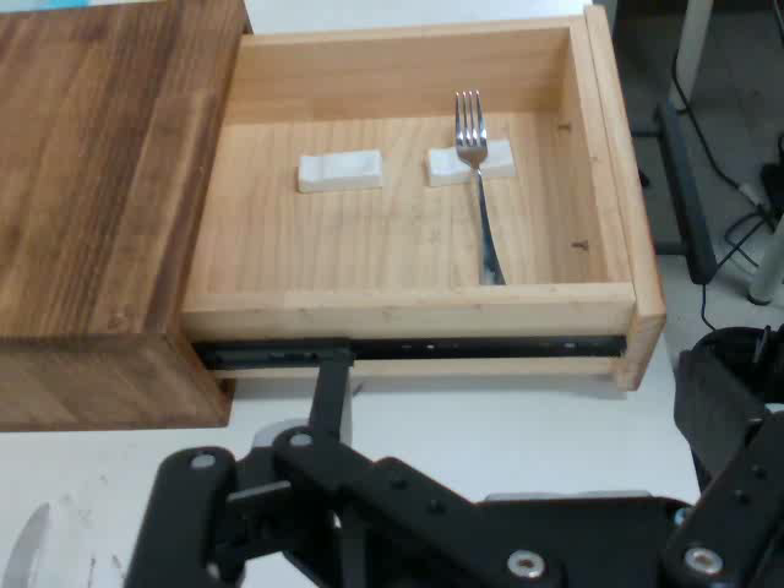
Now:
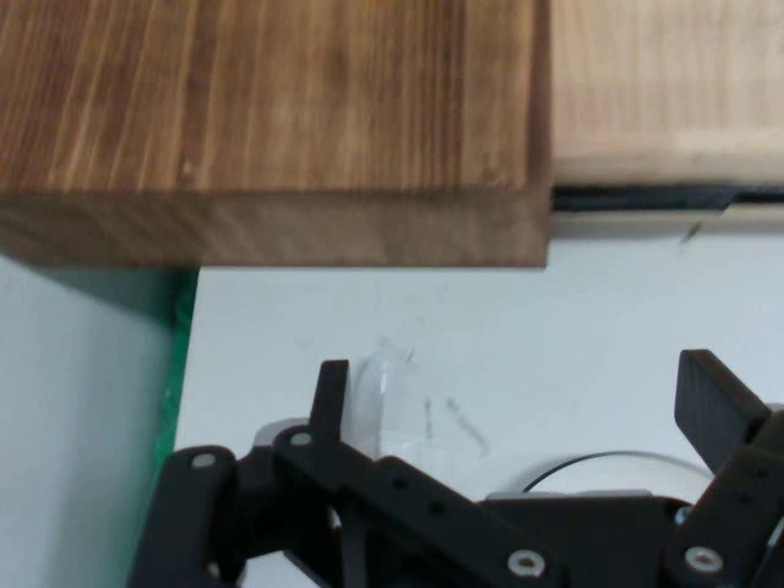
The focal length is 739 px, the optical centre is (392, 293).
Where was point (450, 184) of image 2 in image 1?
[79, 332]
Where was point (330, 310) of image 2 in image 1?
[15, 468]
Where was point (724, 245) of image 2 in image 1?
[380, 399]
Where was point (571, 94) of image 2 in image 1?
[261, 274]
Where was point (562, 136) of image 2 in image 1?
[195, 295]
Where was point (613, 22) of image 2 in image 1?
[304, 218]
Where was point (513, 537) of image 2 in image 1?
on the gripper
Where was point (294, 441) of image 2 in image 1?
on the gripper
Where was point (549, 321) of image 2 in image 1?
hidden
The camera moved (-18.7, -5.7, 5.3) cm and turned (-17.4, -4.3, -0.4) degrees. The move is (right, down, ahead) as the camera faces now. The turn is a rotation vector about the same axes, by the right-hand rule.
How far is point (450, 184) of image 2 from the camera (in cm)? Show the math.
Match in image 1: (79, 332)
Lens distortion: small
Corrected for the turn = (79, 332) rotated by (17.4, 4.3, 0.4) degrees = (135, 104)
Parallax in x = 135 - 450 = -315 px
Pixels from centre = 135 - 392 = -257 px
Depth = (focal length · move right - pixels from centre · move ahead) / parallax = (739 · (-18.7) - (-257) · 5.3) / (-315) = (-13819.3 - (-1362.1)) / (-315) = -12457.2 / (-315) = 39.5 cm
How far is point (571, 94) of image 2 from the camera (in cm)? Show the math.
Match in image 1: (261, 274)
Lens distortion: small
Corrected for the turn = (261, 274) rotated by (17.4, 4.3, 0.4) degrees = (313, 41)
Parallax in x = 313 - 571 = -258 px
Pixels from centre = 313 - 392 = -79 px
Depth = (focal length · move right - pixels from centre · move ahead) / parallax = (739 · (-18.7) - (-79) · 5.3) / (-258) = (-13819.3 - (-418.7)) / (-258) = -13400.6 / (-258) = 51.9 cm
